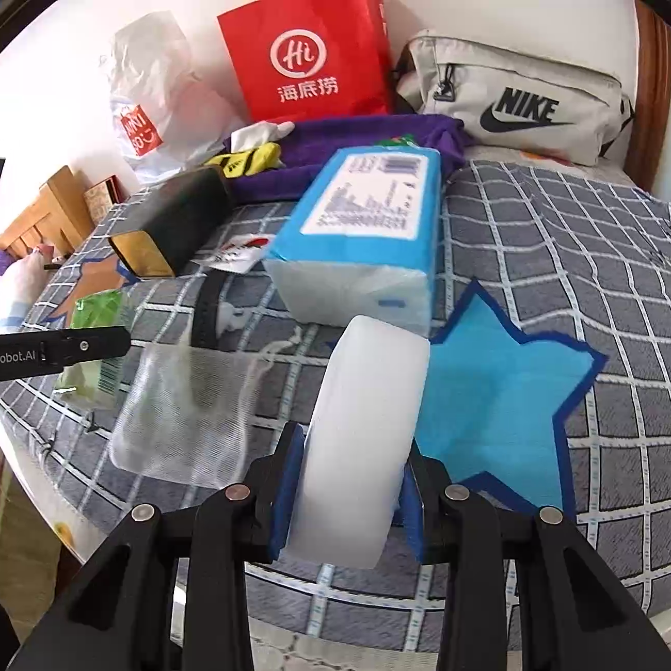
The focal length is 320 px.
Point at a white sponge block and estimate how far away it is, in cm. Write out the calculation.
Location: (359, 438)
Edges: (308, 431), (407, 456)
Apparent size = sqrt((407 - 308)**2 + (456 - 431)**2) = 102 px
Actual size ~ 3.4 cm
Distance = focal length * actual size / apparent size = 320 * 3.4 / 102 = 10.7 cm
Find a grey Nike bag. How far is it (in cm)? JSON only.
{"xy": [548, 115], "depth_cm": 27.4}
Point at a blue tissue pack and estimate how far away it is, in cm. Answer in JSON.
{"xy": [353, 250], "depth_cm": 15.3}
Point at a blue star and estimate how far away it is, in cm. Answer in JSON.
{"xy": [502, 390], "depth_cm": 15.1}
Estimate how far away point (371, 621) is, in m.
0.100
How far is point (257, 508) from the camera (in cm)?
7.2
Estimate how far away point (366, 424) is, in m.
0.100
